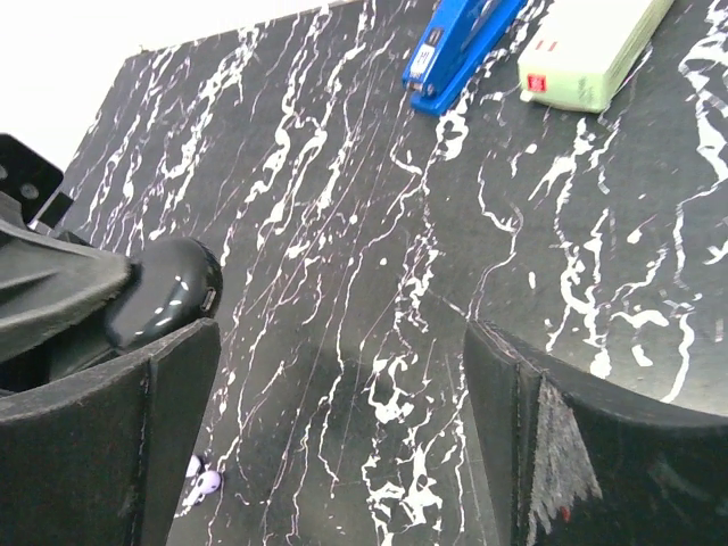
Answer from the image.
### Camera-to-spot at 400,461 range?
roughly 260 mm

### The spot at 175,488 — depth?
roughly 114 mm

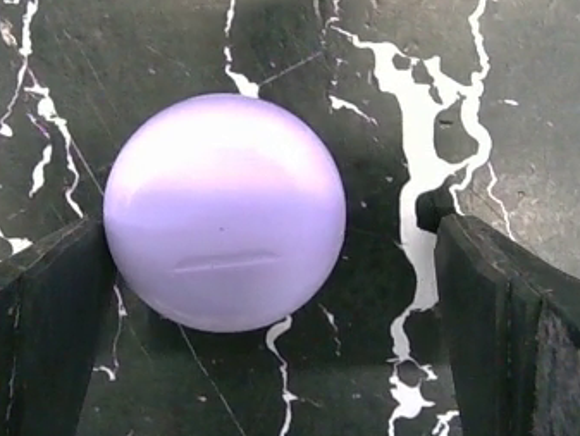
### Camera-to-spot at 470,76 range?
roughly 144 mm

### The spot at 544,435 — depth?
roughly 90 mm

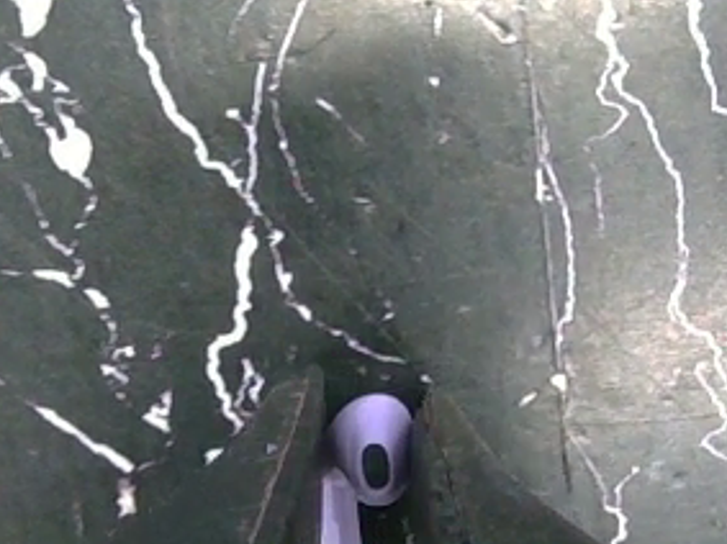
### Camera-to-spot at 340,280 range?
roughly 150 mm

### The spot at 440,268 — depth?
roughly 149 mm

